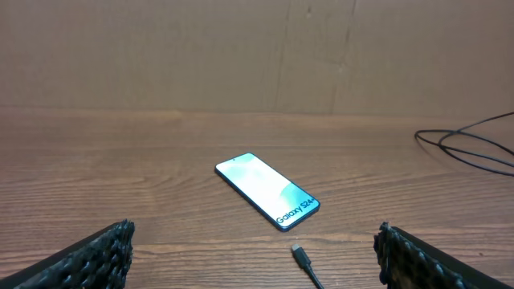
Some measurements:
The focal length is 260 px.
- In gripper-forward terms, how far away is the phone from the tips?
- 21.0 cm ahead.
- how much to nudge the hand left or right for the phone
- It's 3.4 cm right.
